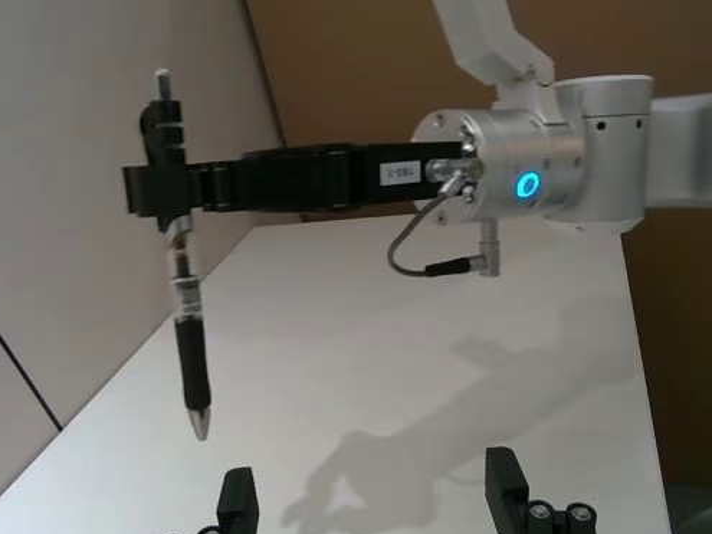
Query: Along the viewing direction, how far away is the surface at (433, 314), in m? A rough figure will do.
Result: Somewhere near 0.60 meters.
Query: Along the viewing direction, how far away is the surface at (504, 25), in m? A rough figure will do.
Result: Somewhere near 0.30 meters.
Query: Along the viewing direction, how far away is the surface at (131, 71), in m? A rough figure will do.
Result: Somewhere near 0.64 meters.
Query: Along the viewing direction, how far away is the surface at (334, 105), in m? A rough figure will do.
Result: Somewhere near 0.89 meters.
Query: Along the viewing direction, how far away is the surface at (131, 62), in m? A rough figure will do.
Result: Somewhere near 0.64 meters.
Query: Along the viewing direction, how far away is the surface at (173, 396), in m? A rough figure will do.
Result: Somewhere near 0.54 meters.
